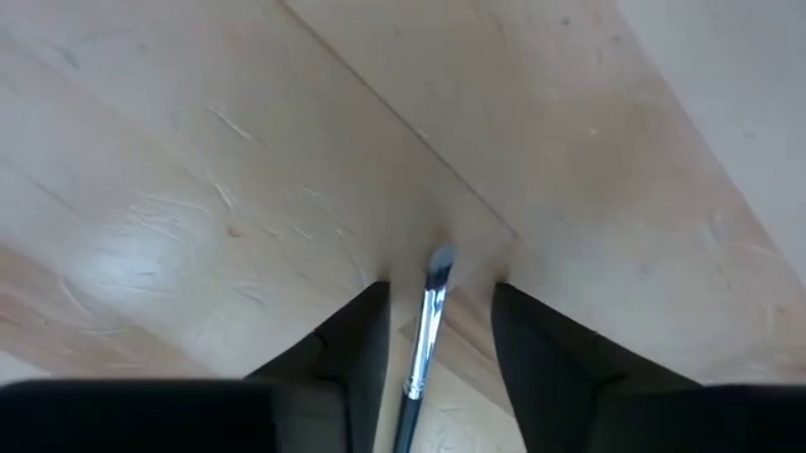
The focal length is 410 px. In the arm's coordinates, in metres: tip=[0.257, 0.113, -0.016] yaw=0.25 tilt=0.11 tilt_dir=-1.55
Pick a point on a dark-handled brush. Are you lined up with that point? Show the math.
Dark-handled brush: pixel (435, 296)
Spot straight below the gripper: (442, 297)
Gap right in the picture ≈ -0.002 m
Gap up in the picture ≈ 0.003 m
Picture right, in the arm's axes = (cos(yaw), sin(yaw)) = (cos(0.25), sin(0.25)) = (0.969, 0.247)
Picture up, in the arm's axes = (-sin(yaw), cos(yaw)) = (-0.247, 0.969)
Move = gap right × picture right + gap up × picture up = -0.002 × (0.969, 0.247) + 0.003 × (-0.247, 0.969) = (-0.003, 0.002) m
New position = tip + move = (0.257, 0.113) + (-0.003, 0.002) = (0.254, 0.115) m
Distance to move = √((-0.003)² + 0.002²) = 0.004 m
Lined up (within 0.02 m)? 0.004 < 0.02, so yes
